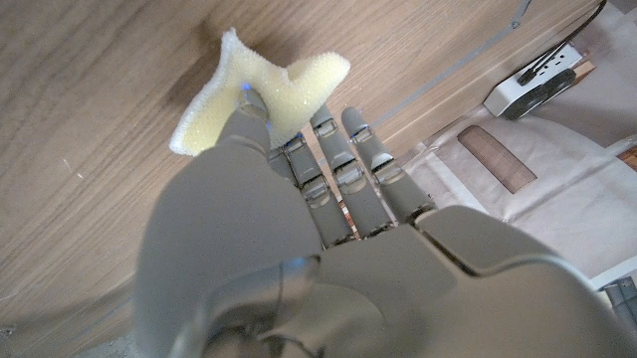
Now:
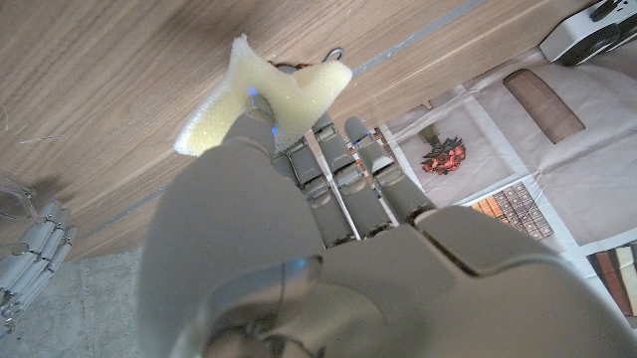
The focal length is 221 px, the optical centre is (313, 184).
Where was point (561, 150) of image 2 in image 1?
[521, 199]
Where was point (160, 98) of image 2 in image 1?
[128, 237]
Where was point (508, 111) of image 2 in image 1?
[466, 165]
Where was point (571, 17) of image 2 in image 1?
[503, 82]
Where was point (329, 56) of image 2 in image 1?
hidden
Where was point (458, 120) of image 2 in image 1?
[423, 177]
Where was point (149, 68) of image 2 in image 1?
[113, 225]
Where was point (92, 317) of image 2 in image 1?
out of view
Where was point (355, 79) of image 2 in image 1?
hidden
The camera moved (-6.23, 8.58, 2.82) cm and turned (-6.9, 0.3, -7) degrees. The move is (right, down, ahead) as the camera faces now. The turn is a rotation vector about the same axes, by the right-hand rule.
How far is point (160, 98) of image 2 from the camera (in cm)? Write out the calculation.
Match in image 1: (128, 237)
Lens distortion: small, but non-square pixels can throw off triangulation
Depth ≈ 24.5 cm
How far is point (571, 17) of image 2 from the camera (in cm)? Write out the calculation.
Match in image 1: (503, 82)
Lens distortion: small, but non-square pixels can throw off triangulation
Depth ≈ 40.8 cm
